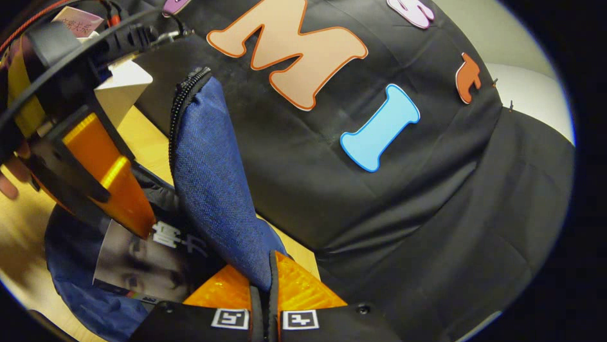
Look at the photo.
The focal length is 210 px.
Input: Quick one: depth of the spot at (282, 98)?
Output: The depth is 0.514m.
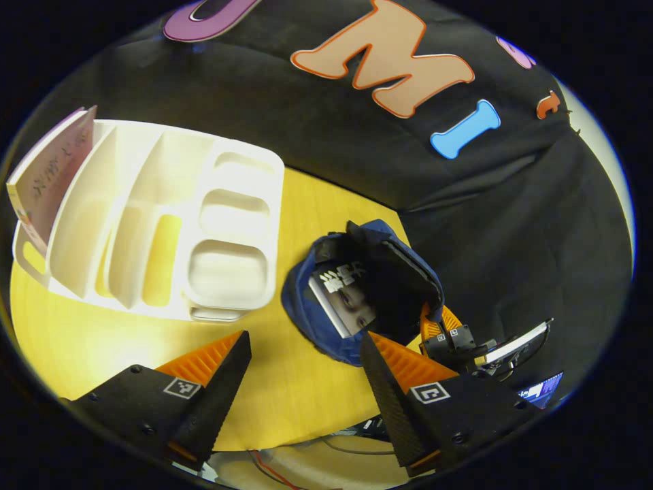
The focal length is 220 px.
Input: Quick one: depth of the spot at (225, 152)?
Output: The depth is 0.240m.
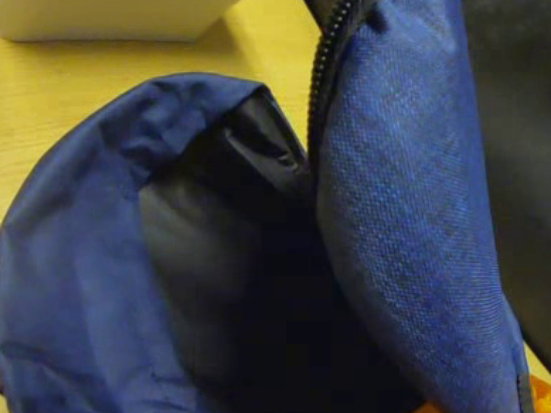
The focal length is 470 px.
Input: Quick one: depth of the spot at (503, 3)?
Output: The depth is 0.422m.
